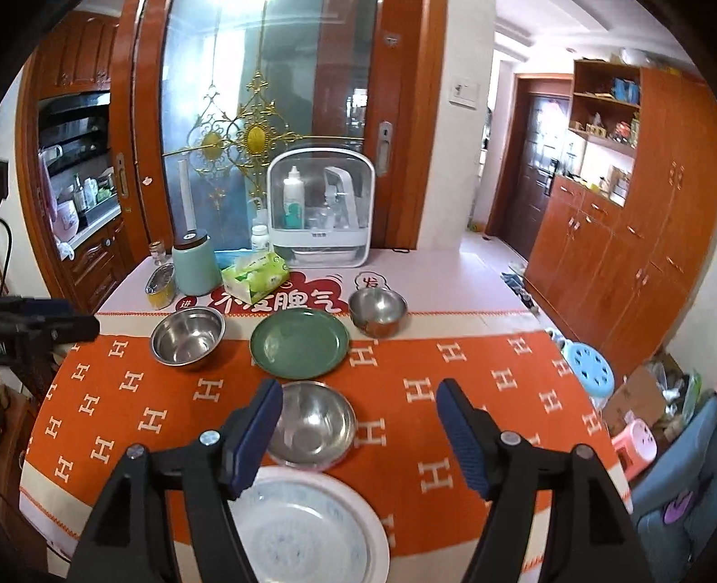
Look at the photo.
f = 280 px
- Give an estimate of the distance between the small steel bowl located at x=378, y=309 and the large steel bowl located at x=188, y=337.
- 379 millimeters
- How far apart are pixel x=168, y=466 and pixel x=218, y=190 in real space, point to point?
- 846 millimeters
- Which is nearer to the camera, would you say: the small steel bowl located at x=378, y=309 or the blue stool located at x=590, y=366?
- the small steel bowl
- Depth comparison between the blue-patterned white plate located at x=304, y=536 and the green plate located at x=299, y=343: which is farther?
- the green plate
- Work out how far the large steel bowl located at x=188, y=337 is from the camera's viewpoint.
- 462 millimeters
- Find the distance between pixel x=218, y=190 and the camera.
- 729 millimeters
